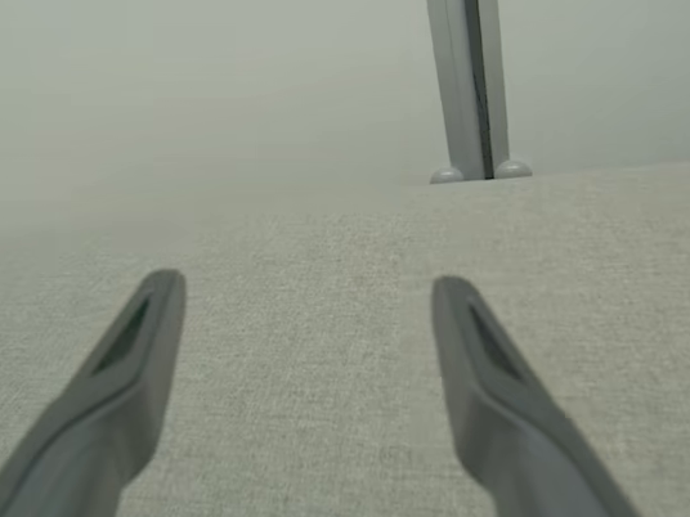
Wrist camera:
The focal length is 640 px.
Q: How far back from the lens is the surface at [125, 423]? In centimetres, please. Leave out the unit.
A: 7.8
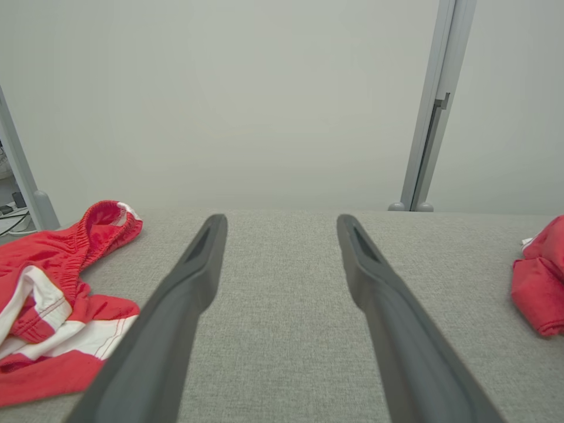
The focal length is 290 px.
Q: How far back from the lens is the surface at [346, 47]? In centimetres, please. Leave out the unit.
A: 55.9
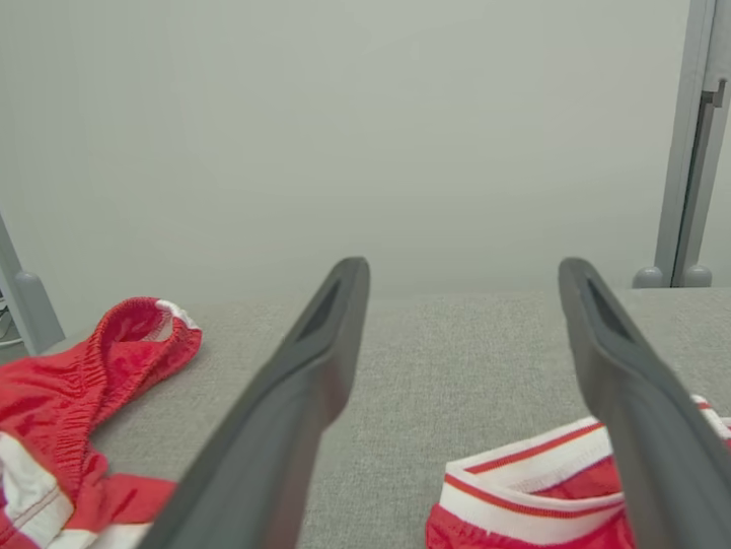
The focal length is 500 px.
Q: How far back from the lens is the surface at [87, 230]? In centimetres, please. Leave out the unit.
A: 83.0
